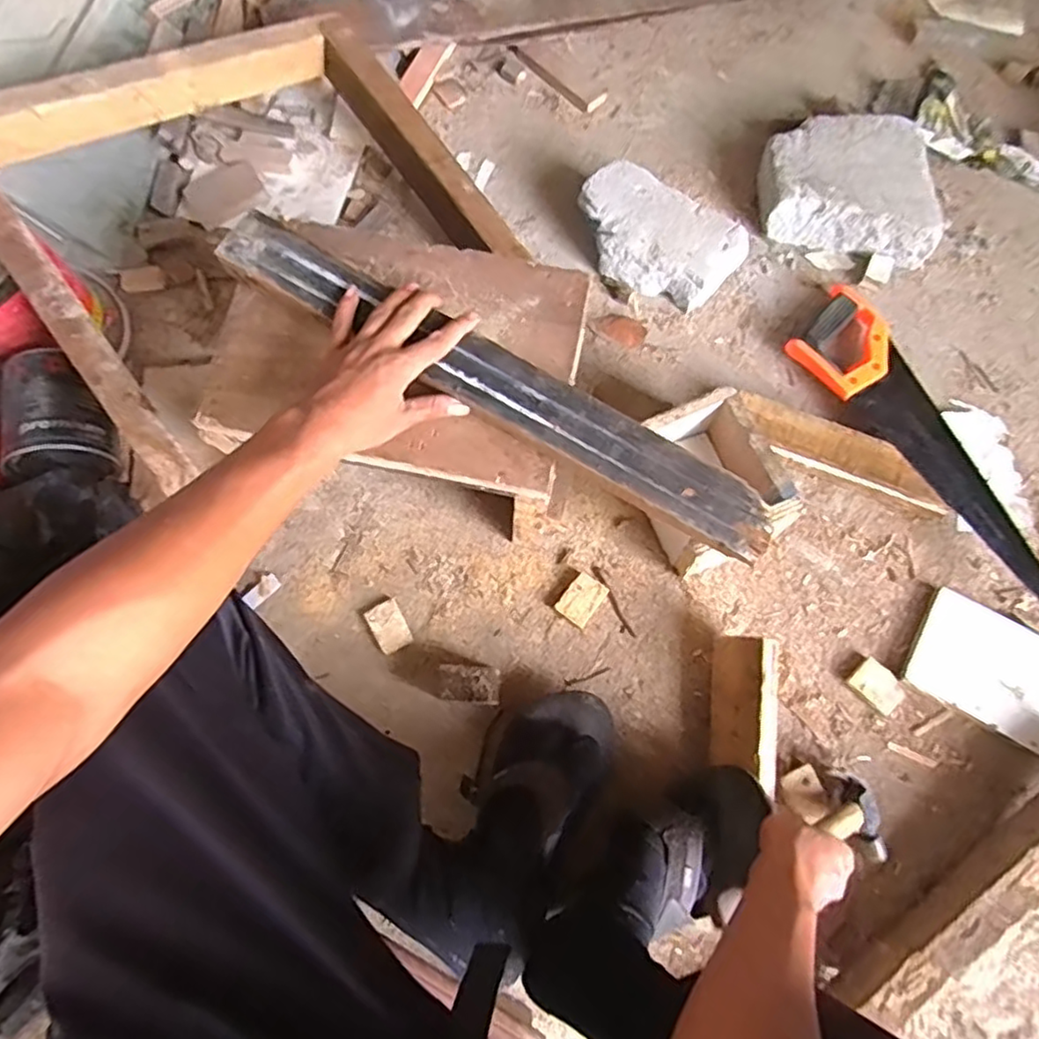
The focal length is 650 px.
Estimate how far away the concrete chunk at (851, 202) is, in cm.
85.4
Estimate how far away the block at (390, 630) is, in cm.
73.0
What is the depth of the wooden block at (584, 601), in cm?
73.6
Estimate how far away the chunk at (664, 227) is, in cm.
83.1
